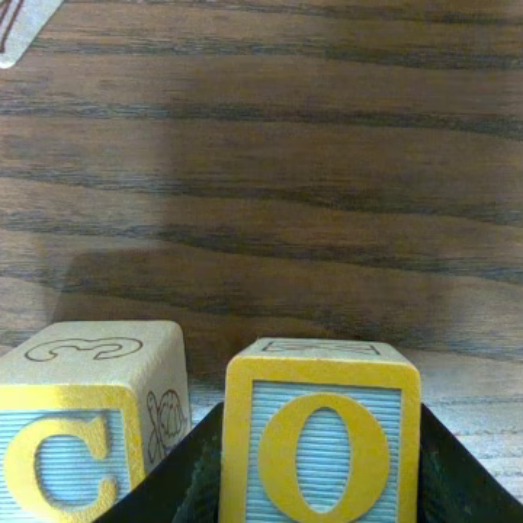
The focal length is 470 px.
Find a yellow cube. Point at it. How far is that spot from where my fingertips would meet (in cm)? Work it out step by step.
Where the fingertips would meet: pixel (307, 429), depth ≈ 9.5 cm
Yellow cube: pixel (320, 422), depth ≈ 7.2 cm
Ahead = object depth - fingertip depth = 7.2 - 9.5 = -2.3 cm
Right of the fingertips ≈ 0.2 cm
Down from the fingertips ≈ -0.9 cm
Distance = sqrt(ahead^2 + right^2 + down^2) = sqrt((-2.3)^2 + 0.2^2 + (-0.9)^2) = 2.5 cm
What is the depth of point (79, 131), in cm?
9.3
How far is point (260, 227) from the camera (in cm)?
9.8
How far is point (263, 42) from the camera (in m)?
0.091
